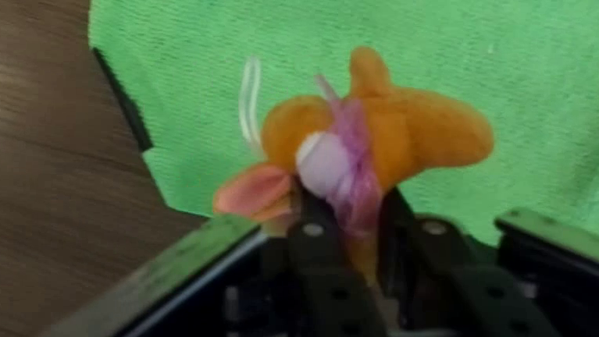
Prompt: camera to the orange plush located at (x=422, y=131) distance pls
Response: ~0.148 metres.

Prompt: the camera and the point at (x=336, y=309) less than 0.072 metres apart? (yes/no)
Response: No.

